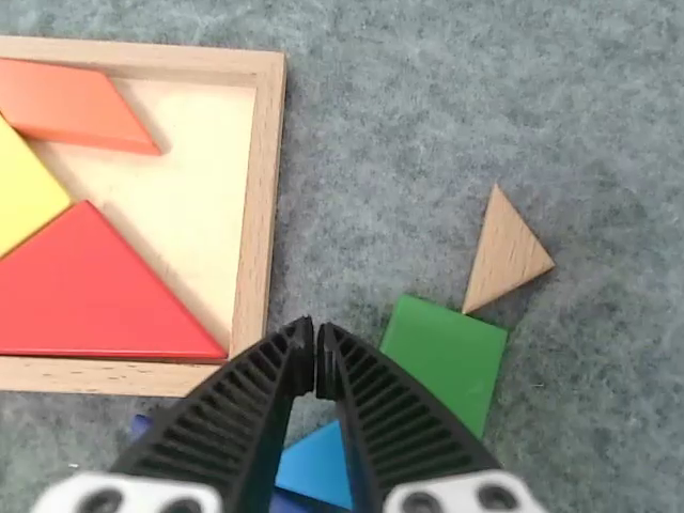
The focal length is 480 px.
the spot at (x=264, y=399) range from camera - 10cm.
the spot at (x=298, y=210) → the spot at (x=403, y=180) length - 4cm.
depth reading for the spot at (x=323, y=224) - 17cm.
